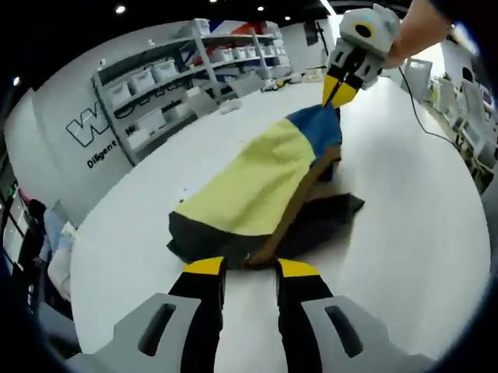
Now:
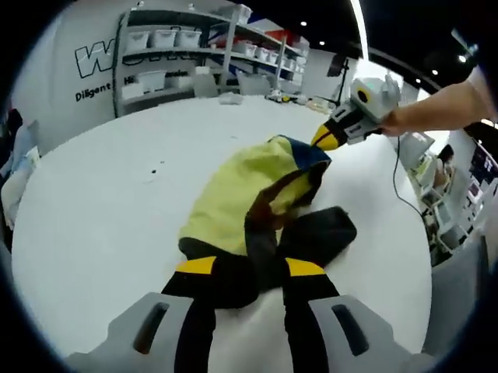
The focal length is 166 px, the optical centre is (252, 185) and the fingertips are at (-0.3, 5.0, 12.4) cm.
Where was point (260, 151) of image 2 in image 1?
[259, 140]
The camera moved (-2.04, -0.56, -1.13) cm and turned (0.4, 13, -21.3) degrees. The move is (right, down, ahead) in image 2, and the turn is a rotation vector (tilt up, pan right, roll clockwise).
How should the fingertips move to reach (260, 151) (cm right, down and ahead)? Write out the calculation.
Match in image 1: (259, 140)
Lens distortion: too large to triangulate
Estimated depth ≈ 25.4 cm
Right of the camera = (x - centre x) * depth / focal length = (260 - 252) * 25.4 / 166 = 1.2 cm
Down from the camera = (y - centre y) * depth / focal length = (151 - 185) * 25.4 / 166 = -5.2 cm
Offset = (right, down, depth) - fingertips = (1.2, -5.2, 25.4) - (-0.3, 5.0, 12.4) = (1.5, -10.2, 13.0) cm
Between the fingers? no
